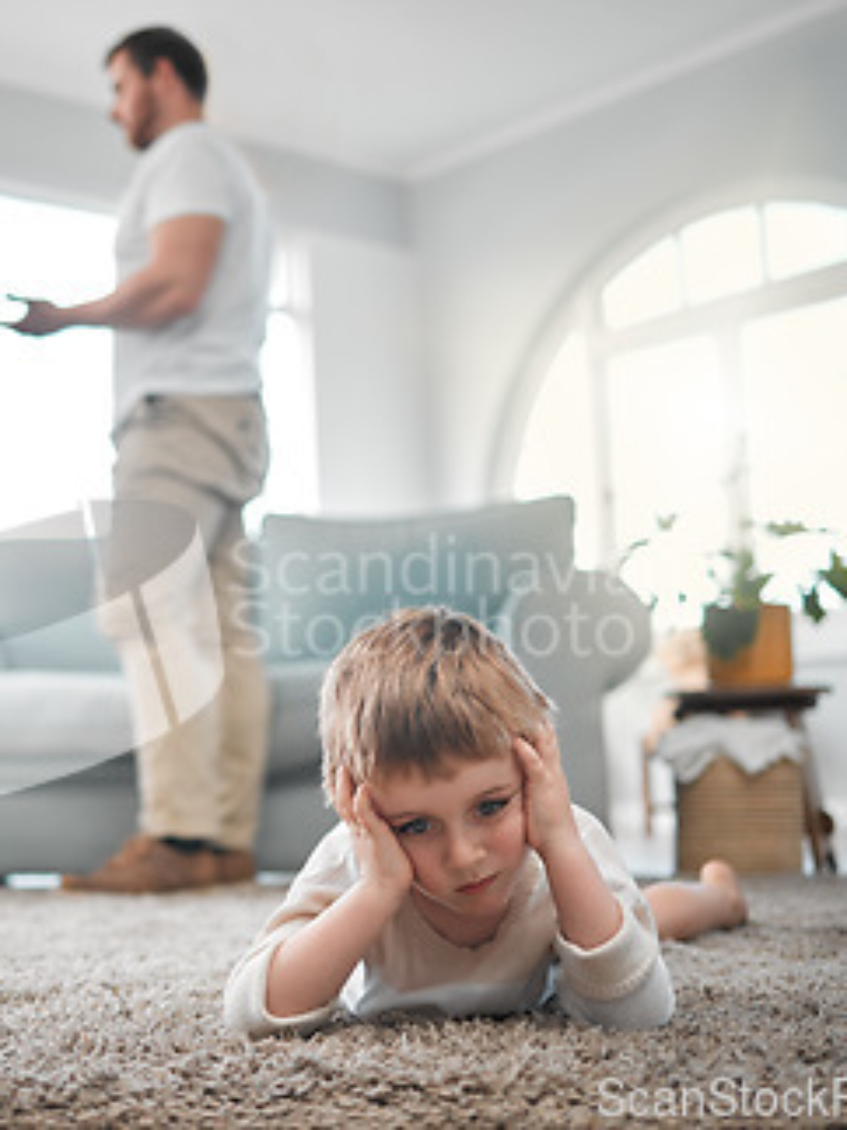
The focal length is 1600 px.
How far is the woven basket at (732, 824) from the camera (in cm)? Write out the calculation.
Edges: (676, 816), (806, 816)
Actual size ≈ 23.7 cm
Apparent size = 806 − 676 = 130 px
Depth = focal length × actual size ÷ apparent size = 1600 × 23.7 ÷ 130 = 291.7 cm
